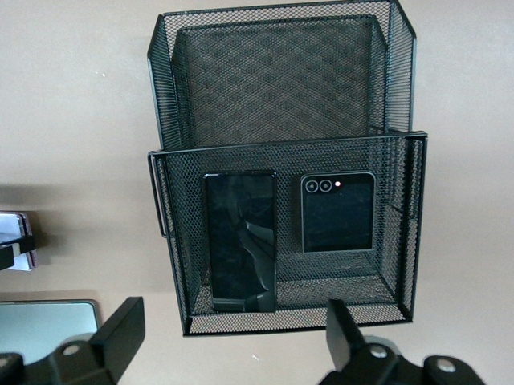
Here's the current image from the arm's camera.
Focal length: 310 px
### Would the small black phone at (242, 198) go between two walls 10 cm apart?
yes

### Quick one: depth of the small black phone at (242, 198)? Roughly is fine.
approximately 30 cm

